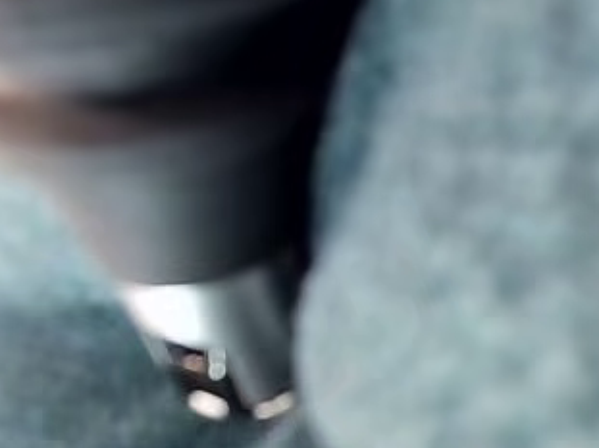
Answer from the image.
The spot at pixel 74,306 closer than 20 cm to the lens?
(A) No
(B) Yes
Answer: B
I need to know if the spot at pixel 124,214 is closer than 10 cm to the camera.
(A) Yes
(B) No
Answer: A
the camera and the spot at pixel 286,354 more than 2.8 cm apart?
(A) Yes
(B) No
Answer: A
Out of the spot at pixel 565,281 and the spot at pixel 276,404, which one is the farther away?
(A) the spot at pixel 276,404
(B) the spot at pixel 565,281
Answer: A
